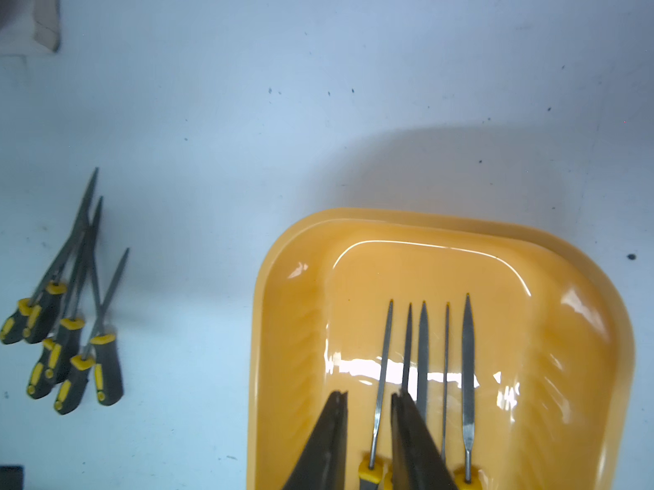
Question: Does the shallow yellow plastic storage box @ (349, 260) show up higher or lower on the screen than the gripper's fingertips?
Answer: In the picture, the shallow yellow plastic storage box @ (349, 260) appears higher than the gripper's fingertips.

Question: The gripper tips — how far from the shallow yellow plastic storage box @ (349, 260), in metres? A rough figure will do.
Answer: Estimated at 0.11m.

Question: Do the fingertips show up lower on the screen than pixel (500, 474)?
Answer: No.

